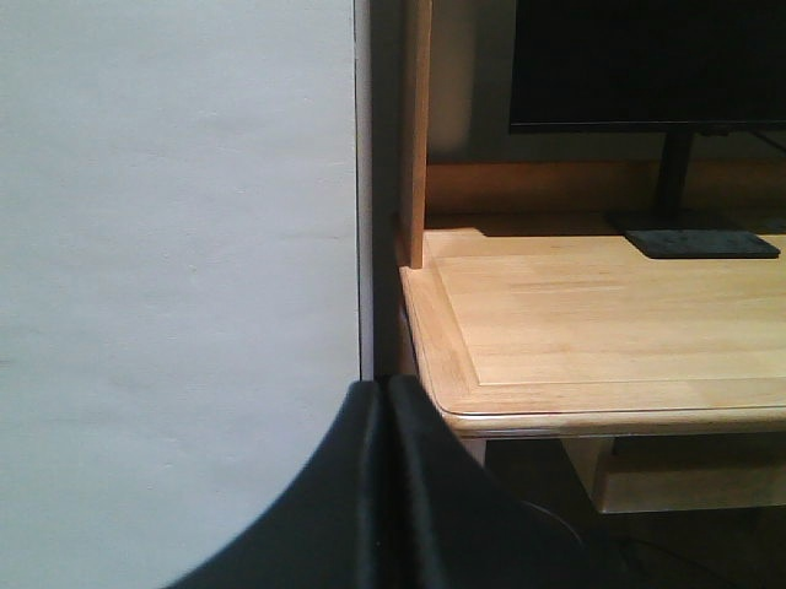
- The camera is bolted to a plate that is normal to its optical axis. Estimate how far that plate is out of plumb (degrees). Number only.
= 26
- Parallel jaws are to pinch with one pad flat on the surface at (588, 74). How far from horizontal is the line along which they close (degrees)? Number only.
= 2
